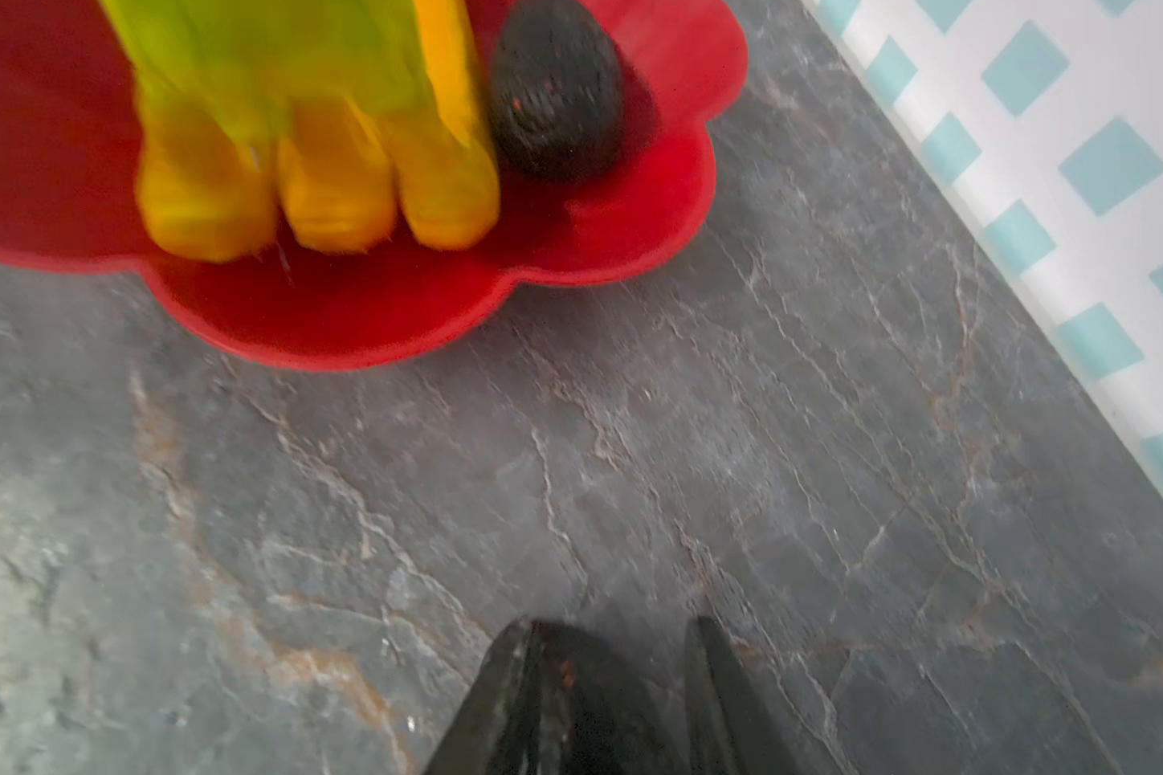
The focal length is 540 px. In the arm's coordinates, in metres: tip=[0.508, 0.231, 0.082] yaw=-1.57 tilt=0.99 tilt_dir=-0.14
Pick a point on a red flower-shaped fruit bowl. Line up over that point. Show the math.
Red flower-shaped fruit bowl: at (12, 128)
Spot straight below the gripper: (556, 662)
Gap right in the image: about -0.157 m
Gap up in the image: about 0.117 m
Image right, in the arm's axes = (cos(yaw), sin(yaw)) = (cos(-1.57), sin(-1.57)) = (0.001, -1.000)
Image up, in the arm's axes = (-sin(yaw), cos(yaw)) = (1.000, 0.001)
Move = gap right * image right + gap up * image up = -0.157 * (0.001, -1.000) + 0.117 * (1.000, 0.001) = (0.117, 0.157) m
New position = tip + move = (0.508, 0.231) + (0.117, 0.157) = (0.625, 0.388) m
Distance to move = sqrt(0.117^2 + 0.157^2) = 0.196 m
Lined up to begin with (within 0.02 m)? 0.196 >= 0.02, so no
